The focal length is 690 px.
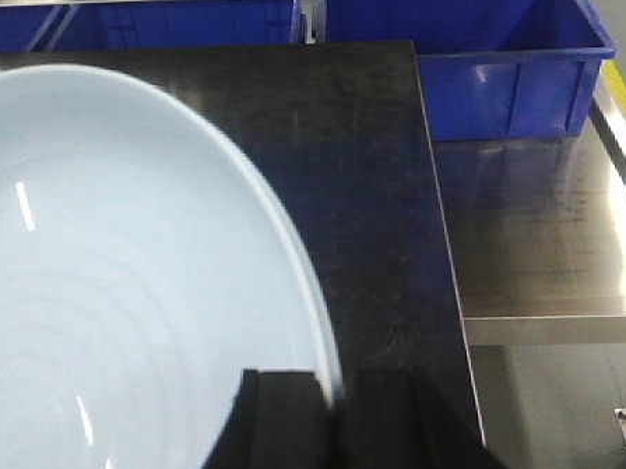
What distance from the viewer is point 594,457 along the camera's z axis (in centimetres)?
125.3

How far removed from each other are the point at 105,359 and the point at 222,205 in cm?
4.7

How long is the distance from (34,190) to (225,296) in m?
0.061

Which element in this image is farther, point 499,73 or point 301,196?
point 499,73

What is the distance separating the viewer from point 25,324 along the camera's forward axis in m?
0.171

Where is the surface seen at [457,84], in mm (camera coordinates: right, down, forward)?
(237, -247, 1131)

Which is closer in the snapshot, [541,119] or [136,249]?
[136,249]

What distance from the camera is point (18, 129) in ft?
0.564

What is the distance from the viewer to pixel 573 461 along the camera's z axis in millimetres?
1248

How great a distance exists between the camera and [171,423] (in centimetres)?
15.4

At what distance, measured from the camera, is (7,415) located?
0.165 metres

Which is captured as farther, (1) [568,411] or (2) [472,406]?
(1) [568,411]

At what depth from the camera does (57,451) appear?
0.159 meters

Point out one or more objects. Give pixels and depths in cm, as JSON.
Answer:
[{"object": "low steel rack", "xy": [569, 240], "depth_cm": 105.5}, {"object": "steel table", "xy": [359, 170], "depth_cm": 49.6}]

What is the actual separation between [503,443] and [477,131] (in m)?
0.579

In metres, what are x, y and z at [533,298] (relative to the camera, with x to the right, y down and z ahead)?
(0.309, 0.090, 0.969)

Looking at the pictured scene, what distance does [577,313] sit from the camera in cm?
93.6

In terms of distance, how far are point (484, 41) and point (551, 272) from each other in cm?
52.7
